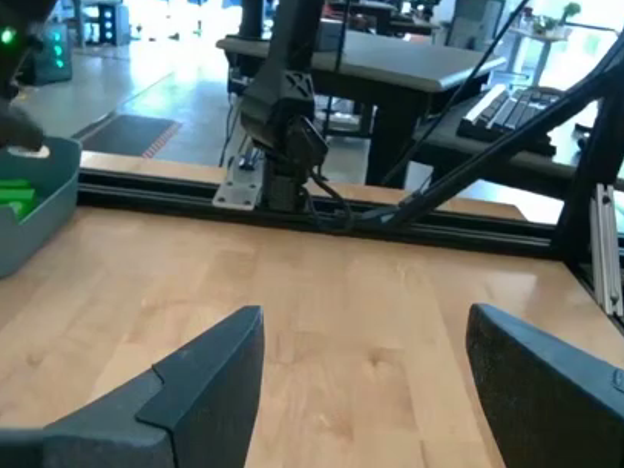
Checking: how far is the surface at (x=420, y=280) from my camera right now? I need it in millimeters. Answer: roughly 536 mm
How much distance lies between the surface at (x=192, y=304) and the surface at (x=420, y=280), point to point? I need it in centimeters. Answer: roughly 24.2 cm
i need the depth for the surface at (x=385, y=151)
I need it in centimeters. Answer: roughly 85.9 cm
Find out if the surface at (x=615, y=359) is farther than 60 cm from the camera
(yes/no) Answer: no
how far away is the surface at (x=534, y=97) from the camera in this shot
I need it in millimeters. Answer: roughly 1075 mm
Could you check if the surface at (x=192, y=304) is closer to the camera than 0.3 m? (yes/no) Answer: no
